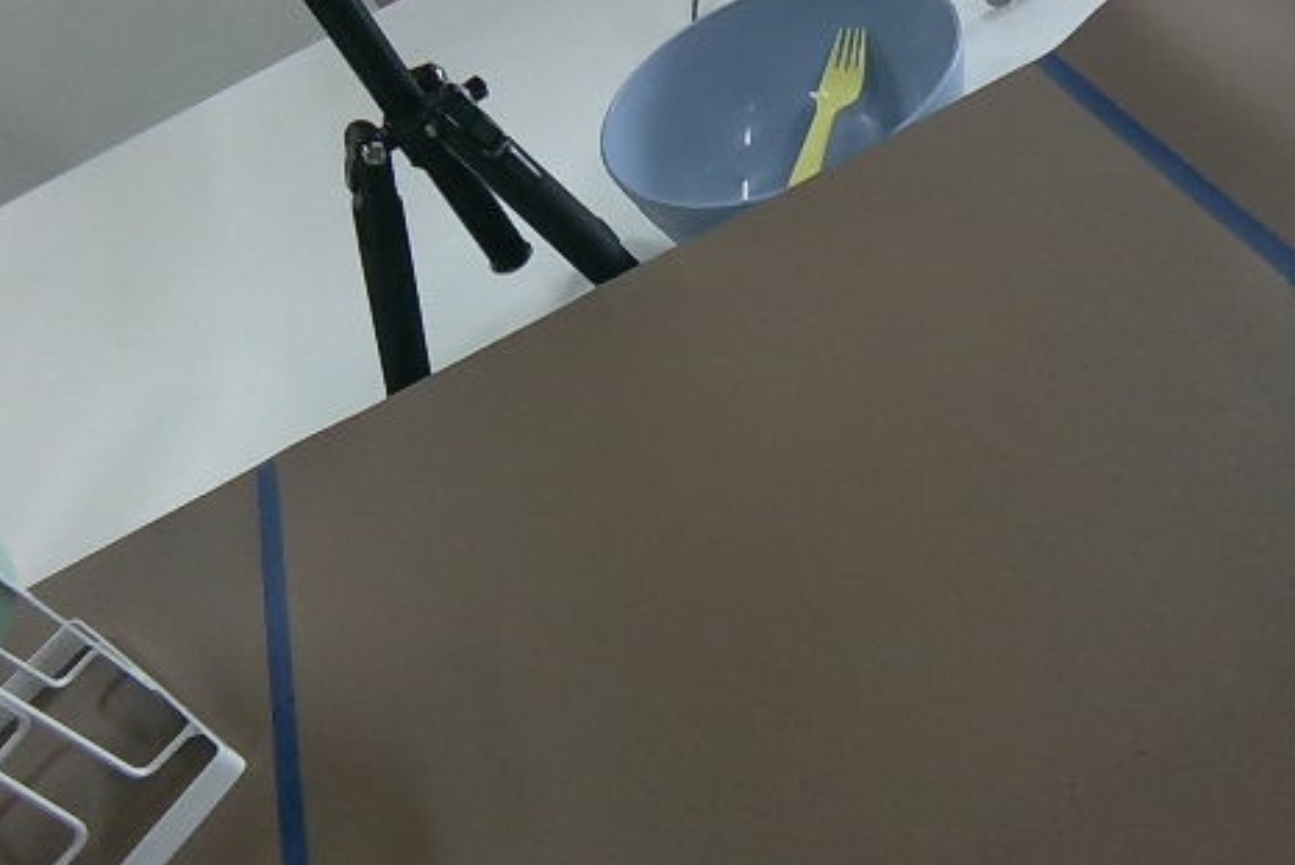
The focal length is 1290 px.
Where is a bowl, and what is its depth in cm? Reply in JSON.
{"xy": [704, 129], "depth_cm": 72.0}
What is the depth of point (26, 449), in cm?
85.0
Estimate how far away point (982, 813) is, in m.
0.37
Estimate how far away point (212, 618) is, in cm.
52.6
